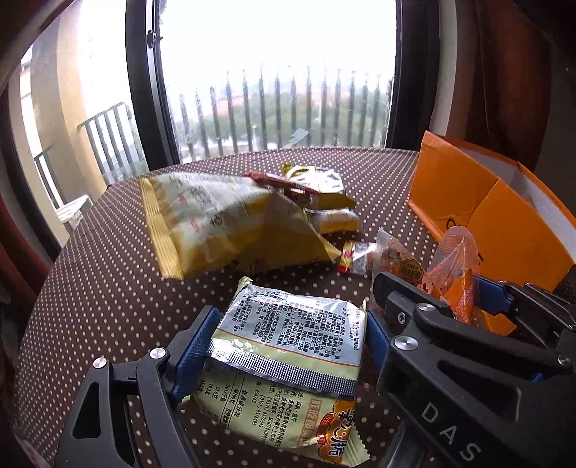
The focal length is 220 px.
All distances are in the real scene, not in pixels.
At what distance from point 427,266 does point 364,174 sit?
0.719ft

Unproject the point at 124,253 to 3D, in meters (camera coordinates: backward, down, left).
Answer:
(-0.229, 0.003, 0.217)

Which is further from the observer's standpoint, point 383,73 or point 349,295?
point 383,73

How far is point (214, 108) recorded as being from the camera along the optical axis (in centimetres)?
51.7

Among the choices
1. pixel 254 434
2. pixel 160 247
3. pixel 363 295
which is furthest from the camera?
pixel 363 295

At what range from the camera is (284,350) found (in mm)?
91

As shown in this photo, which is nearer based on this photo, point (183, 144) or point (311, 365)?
point (311, 365)

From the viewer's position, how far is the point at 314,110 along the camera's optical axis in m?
0.57

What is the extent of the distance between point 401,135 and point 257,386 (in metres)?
0.78

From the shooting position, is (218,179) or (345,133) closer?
(218,179)

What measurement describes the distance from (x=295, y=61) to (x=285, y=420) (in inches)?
27.88

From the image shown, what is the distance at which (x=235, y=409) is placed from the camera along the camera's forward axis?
7.4 centimetres

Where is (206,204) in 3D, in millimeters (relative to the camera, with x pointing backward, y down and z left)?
(-151, -34, 62)

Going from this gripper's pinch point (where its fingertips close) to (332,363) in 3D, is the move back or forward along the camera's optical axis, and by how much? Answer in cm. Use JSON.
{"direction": "back", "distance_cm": 4.3}

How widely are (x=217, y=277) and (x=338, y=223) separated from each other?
5.42 inches

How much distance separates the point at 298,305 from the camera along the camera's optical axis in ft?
0.36

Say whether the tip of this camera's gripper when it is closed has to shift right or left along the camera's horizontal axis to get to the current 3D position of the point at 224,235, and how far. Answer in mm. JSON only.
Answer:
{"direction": "left", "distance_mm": 44}

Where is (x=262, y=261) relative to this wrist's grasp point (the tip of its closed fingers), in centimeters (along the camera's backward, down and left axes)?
(-6.1, -2.6, 2.4)

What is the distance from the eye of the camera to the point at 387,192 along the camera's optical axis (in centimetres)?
32.0

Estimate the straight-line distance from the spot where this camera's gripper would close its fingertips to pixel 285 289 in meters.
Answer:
0.06

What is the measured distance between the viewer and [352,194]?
0.31 meters

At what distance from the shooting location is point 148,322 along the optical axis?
166 mm

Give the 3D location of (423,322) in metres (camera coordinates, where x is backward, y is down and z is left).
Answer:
(-0.072, 0.027, -0.051)

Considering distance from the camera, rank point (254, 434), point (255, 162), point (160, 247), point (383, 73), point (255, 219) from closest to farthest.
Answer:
point (254, 434) < point (160, 247) < point (255, 219) < point (255, 162) < point (383, 73)

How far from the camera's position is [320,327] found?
4.00 inches

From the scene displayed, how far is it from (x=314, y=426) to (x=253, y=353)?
0.04m

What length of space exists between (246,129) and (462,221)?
608 mm
